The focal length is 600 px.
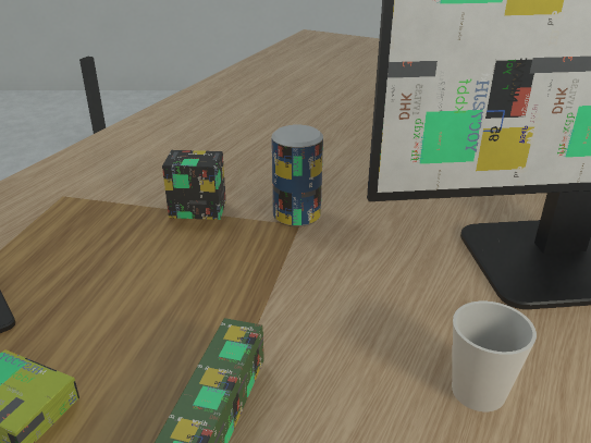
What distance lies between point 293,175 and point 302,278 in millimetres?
136

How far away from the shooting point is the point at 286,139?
0.74 metres

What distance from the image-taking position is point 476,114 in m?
0.61

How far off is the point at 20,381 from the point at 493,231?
1.885 feet

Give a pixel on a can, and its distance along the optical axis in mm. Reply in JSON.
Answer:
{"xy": [297, 174], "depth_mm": 753}

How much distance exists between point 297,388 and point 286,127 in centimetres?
35.5

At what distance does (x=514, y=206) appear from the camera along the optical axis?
85.1 cm

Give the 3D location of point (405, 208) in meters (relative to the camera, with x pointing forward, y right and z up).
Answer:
(0.844, 0.156, 0.018)

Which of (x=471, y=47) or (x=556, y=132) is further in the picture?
(x=556, y=132)

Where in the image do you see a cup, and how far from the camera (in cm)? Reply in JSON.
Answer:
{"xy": [482, 367], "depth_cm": 49.7}

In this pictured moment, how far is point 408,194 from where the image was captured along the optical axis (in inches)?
25.75

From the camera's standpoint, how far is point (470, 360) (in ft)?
1.65

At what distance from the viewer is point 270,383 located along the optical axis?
1.834ft

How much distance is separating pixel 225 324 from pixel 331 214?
12.29 inches

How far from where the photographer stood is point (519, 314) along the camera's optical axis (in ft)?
1.72

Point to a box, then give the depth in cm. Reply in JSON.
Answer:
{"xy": [195, 184], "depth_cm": 78.6}

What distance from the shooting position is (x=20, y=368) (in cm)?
53.5

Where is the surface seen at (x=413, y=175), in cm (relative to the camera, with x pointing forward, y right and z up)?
(64.2, 12.6, 4.9)
